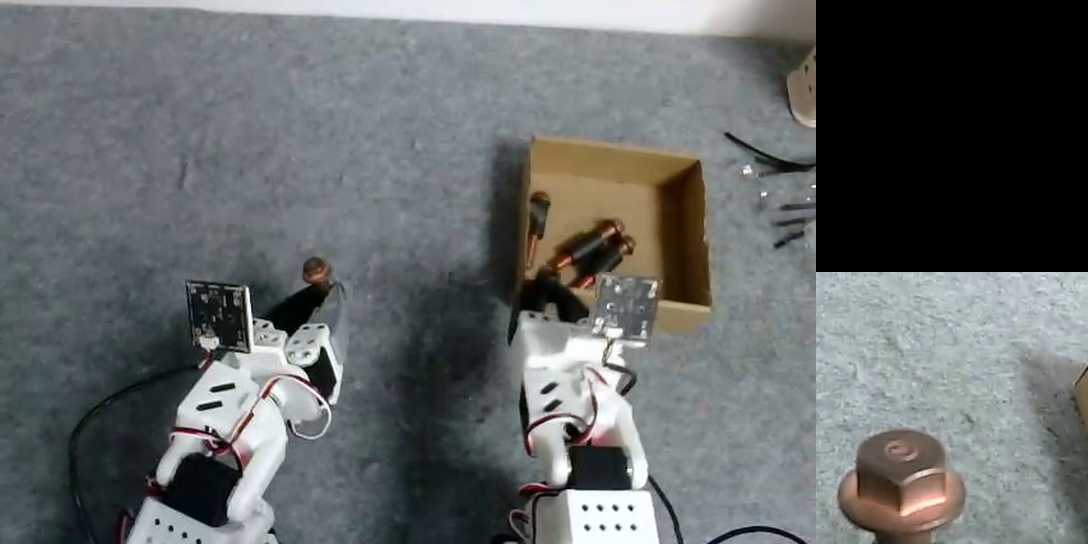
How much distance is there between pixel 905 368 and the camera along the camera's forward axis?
310 millimetres

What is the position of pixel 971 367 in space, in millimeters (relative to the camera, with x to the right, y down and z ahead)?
(10, -21, 331)

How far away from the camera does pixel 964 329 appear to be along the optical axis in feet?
1.165

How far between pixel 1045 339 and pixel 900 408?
5.00 inches

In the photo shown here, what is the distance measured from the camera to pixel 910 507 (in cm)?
10.5

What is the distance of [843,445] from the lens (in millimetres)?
258

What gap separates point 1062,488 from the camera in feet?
0.945

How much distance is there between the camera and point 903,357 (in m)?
0.316

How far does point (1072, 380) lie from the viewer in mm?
357

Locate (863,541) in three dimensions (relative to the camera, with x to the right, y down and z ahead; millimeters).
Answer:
(-32, 49, 226)

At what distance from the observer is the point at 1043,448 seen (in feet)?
0.999

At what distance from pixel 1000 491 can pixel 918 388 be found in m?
0.067

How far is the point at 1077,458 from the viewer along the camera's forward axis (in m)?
0.309

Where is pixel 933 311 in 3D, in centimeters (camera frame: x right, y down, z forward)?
(-1.0, -5.3, 35.6)
